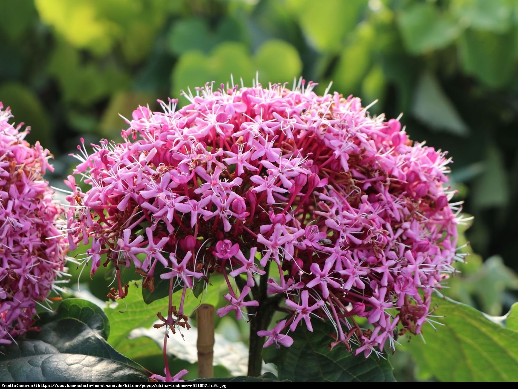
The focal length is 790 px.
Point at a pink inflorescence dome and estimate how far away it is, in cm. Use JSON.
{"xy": [275, 209], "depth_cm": 29.7}
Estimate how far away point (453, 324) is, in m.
0.357
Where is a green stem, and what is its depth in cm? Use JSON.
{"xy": [259, 322], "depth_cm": 32.4}
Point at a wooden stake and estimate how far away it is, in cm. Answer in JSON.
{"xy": [205, 341], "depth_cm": 33.1}
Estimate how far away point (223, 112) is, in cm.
30.9
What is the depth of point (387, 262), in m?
0.297
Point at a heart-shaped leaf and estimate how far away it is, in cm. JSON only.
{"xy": [324, 360], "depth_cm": 31.4}
